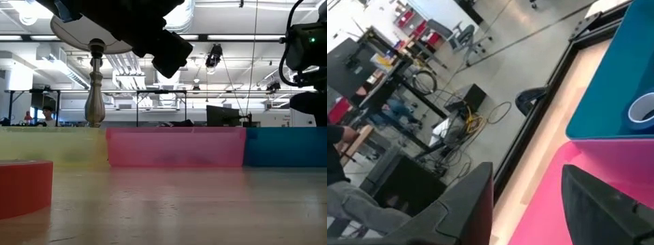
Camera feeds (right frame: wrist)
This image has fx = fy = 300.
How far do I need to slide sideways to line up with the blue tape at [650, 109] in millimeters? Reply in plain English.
Probably 158 mm to the right.

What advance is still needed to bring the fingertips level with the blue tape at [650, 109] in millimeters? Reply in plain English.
Around 227 mm forward.

